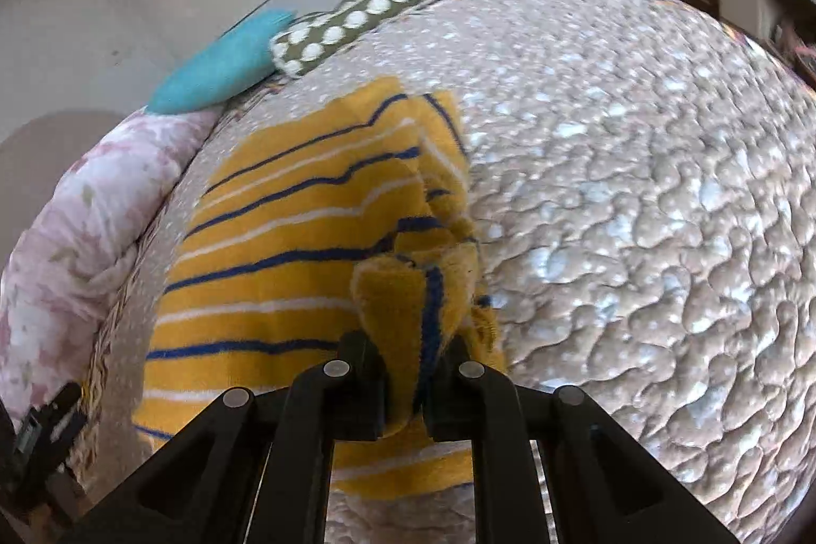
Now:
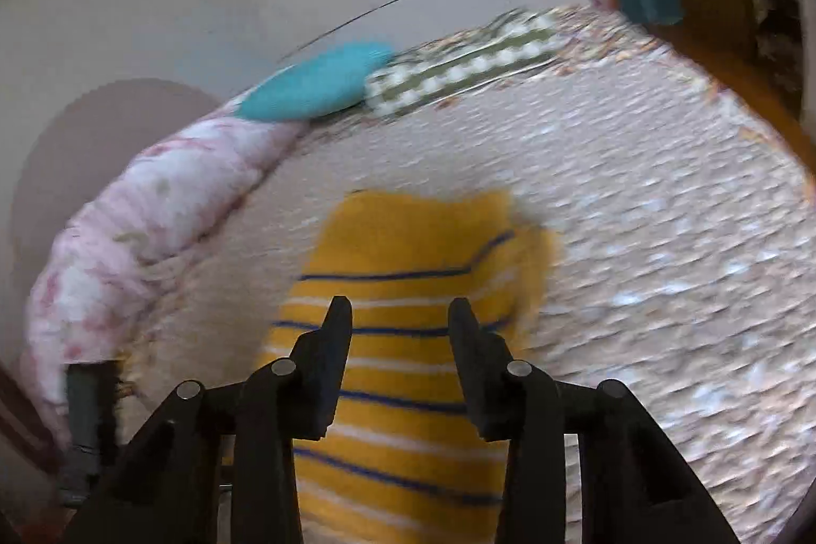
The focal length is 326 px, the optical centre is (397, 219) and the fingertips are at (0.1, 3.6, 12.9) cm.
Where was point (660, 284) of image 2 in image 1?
[603, 109]
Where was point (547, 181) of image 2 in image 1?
[456, 69]
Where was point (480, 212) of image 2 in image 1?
[372, 92]
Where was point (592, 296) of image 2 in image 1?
[533, 135]
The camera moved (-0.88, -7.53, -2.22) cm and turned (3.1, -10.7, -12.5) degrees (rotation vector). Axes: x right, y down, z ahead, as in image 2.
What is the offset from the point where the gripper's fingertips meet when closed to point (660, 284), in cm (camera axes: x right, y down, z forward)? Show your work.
Same point in image 1: (603, 109)
Lens distortion: too large to triangulate
Depth ≈ 17.2 cm
Right of the camera ≈ 18.7 cm
Down from the camera ≈ 4.6 cm
From the fingertips = (right, down, depth) - fingertips = (18.7, 4.6, 17.2) - (0.1, 3.6, 12.9) = (18.6, 1.0, 4.3) cm
Between the fingers? no
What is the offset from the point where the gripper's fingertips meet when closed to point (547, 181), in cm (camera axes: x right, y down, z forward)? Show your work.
Same point in image 1: (456, 69)
Lens distortion: too large to triangulate
Depth ≈ 31.0 cm
Right of the camera ≈ 15.5 cm
Down from the camera ≈ -3.9 cm
From the fingertips = (right, down, depth) - fingertips = (15.5, -3.9, 31.0) - (0.1, 3.6, 12.9) = (15.4, -7.5, 18.1) cm
Between the fingers? no
